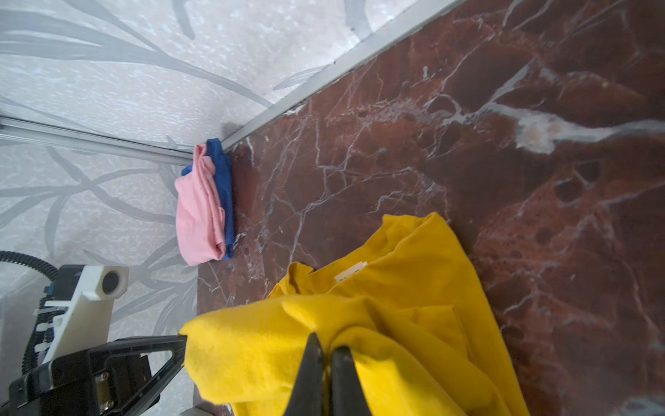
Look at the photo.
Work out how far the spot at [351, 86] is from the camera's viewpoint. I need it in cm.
24.7cm.
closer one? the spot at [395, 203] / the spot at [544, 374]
The spot at [544, 374], I think.
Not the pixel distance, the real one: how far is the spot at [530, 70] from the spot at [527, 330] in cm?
Just about 14.5cm.
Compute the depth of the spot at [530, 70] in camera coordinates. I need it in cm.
Approximately 14.1cm.
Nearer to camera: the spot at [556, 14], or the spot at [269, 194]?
The spot at [556, 14] is nearer.
